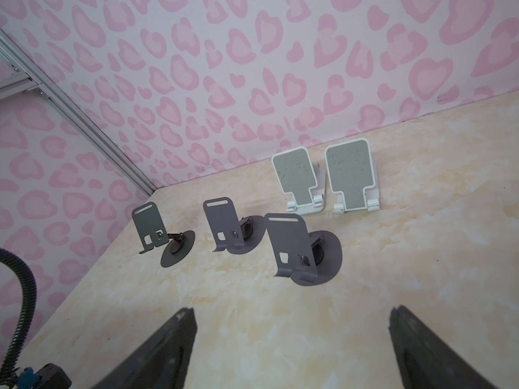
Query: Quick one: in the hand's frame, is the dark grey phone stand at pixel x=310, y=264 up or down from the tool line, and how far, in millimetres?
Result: 99 mm down
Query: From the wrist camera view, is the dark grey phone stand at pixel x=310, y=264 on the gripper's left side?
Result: no
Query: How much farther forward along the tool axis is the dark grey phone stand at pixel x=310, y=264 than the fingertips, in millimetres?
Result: 137 mm
